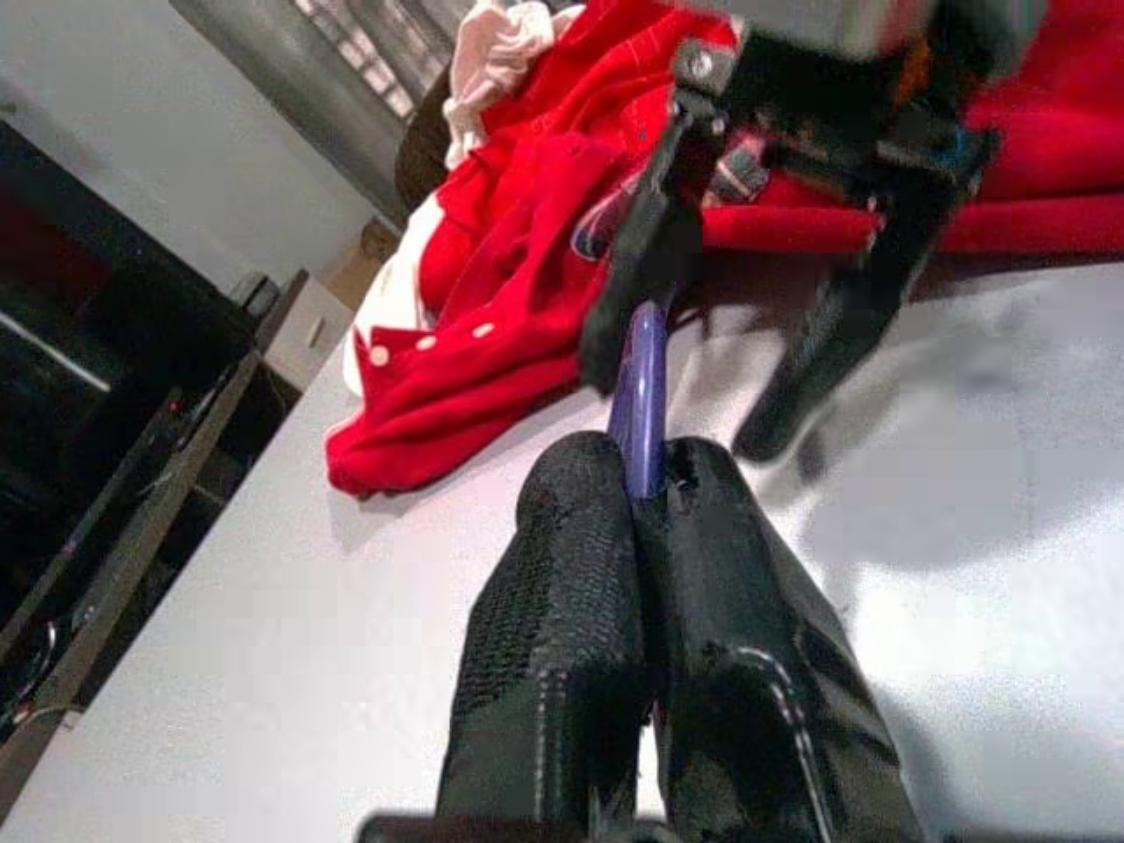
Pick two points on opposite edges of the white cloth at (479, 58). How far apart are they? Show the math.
Physical span ≈ 5.8 cm
Endpoints: (457, 42), (516, 87)
Span in pixels = √((516 − 457)² + (87 − 42)²) = 74 px
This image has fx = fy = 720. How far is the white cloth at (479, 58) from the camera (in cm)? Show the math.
Depth = focal length × physical span / span in pixels = 720 × 5.8 / 74 = 56.4 cm
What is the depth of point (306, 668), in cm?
37.4
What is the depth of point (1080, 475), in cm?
16.4
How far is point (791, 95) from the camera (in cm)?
17.4
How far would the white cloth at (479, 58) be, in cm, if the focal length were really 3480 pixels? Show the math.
Depth = focal length × physical span / span in pixels = 3480 × 5.8 / 74 = 272.8 cm
